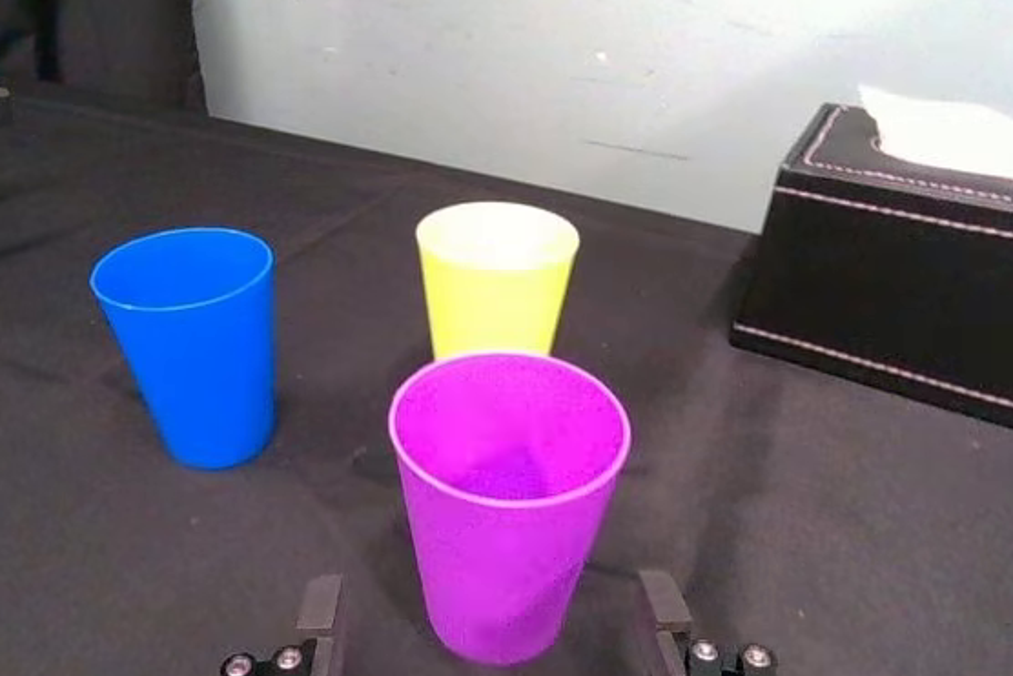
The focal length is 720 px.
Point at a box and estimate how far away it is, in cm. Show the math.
Position in the image: (884, 285)
Opposite edges: (872, 386), (937, 167)
Size in the image = √((937 − 872)² + (386 − 167)²) = 228 px
Physical size ≈ 10.1 cm
Distance from the camera = focal length × physical size ÷ size in the image = 720 × 10.1 ÷ 228 = 31.9 cm
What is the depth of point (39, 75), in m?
0.828
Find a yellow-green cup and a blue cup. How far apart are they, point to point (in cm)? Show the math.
Yellow-green cup: pixel (476, 248), depth ≈ 31.5 cm
Blue cup: pixel (215, 370), depth ≈ 25.8 cm
Difference in the image plane ≈ 11.0 cm
Depth difference = 31.5 − 25.8 = 5.7 cm
Total distance = √(difference in the image plane² + depth difference²) = √(11.0² + 5.7²) = 12.4 cm
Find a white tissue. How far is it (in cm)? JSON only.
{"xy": [957, 135], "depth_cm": 32.0}
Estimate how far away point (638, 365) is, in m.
0.355
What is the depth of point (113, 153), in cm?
59.7
